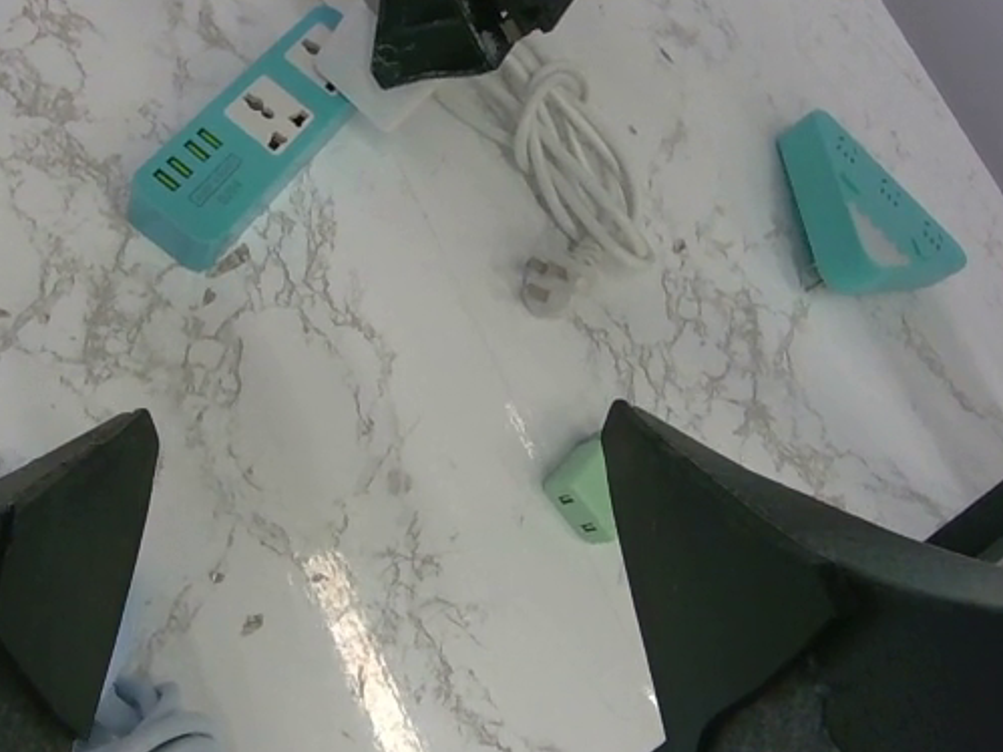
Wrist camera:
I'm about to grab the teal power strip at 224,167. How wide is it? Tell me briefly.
About 5.2 cm.
